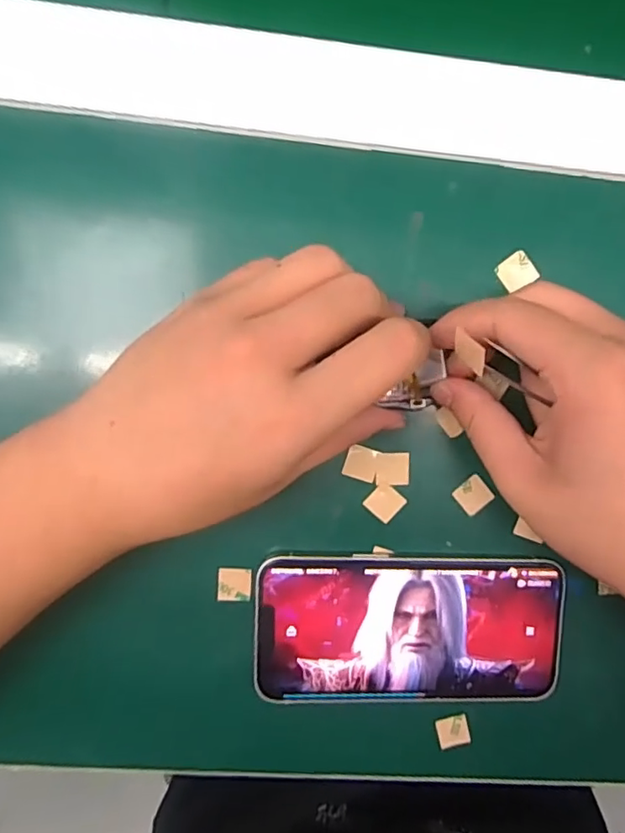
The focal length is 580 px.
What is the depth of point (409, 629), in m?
0.270
